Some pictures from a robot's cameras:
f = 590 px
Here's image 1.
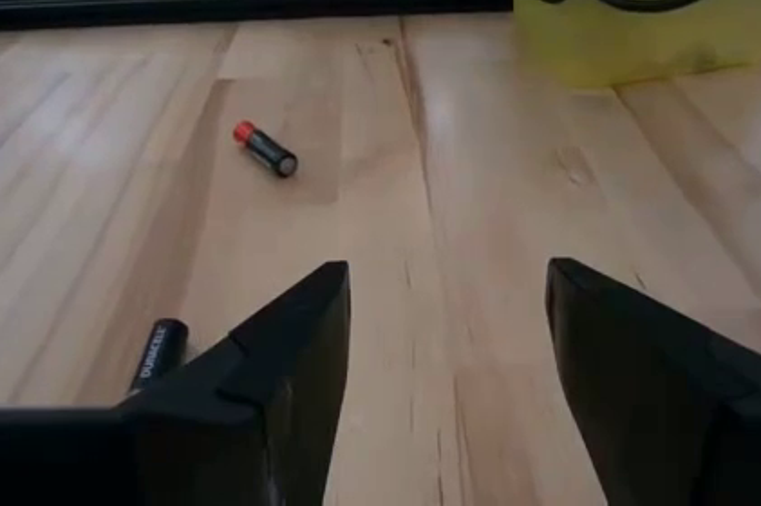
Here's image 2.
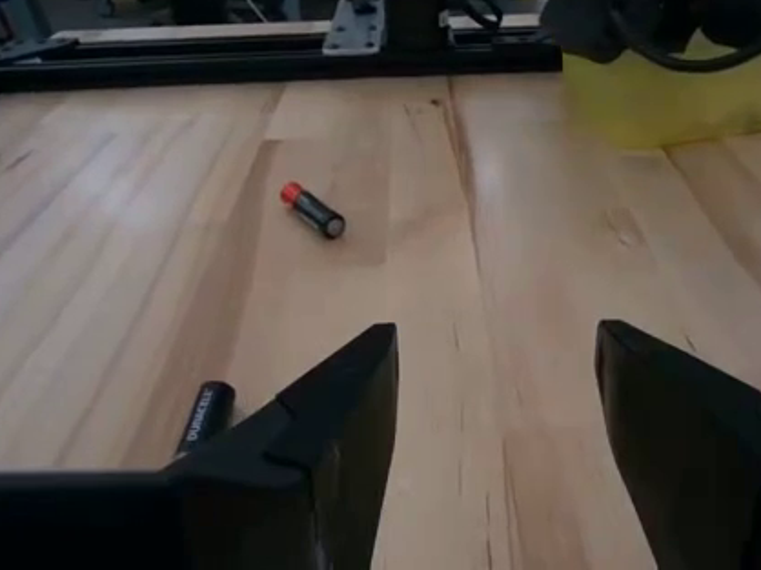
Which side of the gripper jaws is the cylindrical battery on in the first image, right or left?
Left
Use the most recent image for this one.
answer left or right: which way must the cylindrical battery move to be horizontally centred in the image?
Right
